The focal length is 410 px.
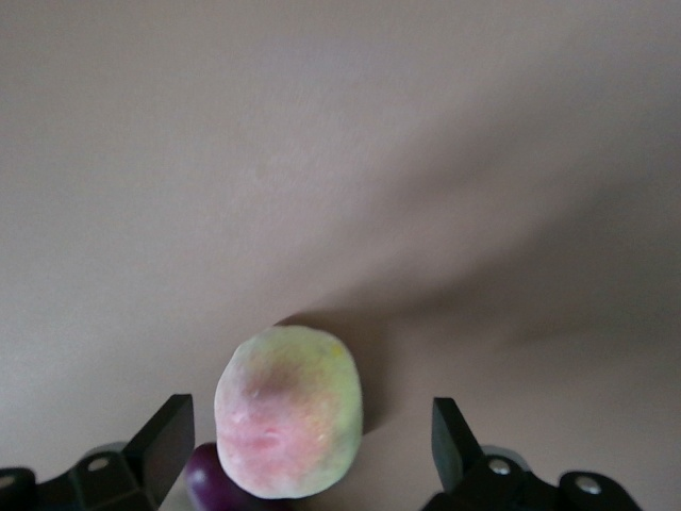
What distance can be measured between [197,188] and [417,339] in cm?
14.4

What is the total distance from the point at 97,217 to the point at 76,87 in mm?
72

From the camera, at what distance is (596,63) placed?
177 millimetres

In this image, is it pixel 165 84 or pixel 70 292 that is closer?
pixel 165 84

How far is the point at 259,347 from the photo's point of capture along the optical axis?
188 mm

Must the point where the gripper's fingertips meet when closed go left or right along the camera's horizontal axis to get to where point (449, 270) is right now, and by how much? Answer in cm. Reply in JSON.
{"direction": "right", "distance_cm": 6.5}

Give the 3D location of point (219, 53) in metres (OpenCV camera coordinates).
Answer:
(-0.062, -0.102, 0.206)

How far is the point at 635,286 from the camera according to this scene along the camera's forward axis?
19.3cm

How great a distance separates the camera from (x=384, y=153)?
0.20 m

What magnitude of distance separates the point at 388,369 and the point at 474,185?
0.11 meters

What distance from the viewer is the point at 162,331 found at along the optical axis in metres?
0.25

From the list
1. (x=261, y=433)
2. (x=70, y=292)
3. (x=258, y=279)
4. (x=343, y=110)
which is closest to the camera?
(x=261, y=433)

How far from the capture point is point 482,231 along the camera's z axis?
20.1cm

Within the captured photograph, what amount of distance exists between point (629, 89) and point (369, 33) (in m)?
0.12

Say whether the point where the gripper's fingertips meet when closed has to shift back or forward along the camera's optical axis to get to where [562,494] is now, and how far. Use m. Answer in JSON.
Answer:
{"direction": "back", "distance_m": 0.068}

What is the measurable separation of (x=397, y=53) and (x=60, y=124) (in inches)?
7.50

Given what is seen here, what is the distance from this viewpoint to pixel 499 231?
7.85 inches

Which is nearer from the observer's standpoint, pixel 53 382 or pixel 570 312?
pixel 570 312

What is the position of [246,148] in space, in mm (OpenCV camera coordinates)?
(-50, -56, 214)

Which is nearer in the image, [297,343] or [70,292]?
[297,343]

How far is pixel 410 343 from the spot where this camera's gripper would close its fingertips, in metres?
0.07

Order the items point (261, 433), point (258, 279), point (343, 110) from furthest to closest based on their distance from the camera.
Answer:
point (258, 279)
point (343, 110)
point (261, 433)

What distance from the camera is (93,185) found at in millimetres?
235

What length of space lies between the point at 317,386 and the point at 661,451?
18.1 cm

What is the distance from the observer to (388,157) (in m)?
0.20

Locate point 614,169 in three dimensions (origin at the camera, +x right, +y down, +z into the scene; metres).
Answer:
(0.122, -0.039, 0.184)

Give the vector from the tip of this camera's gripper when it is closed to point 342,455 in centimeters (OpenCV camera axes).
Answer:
(1.0, 2.6, 1.4)
